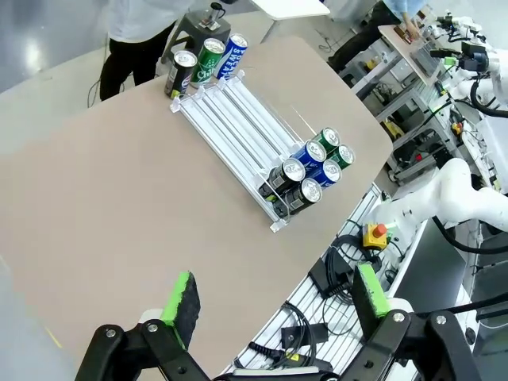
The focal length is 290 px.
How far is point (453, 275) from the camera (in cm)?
105.1
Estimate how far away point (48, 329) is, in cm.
36.5
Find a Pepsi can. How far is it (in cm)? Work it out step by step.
Position in the image: (311, 155)
Opposite edges: (302, 146), (320, 164)
Apparent size = sqrt((320 - 302)^2 + (164 - 146)^2) = 25 px
Physical size: about 5.2 cm
Depth = focal length * physical size / apparent size = 290 * 5.2 / 25 = 60.3 cm
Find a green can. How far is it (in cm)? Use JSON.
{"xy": [212, 49], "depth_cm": 58.8}
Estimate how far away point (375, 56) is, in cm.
284.5
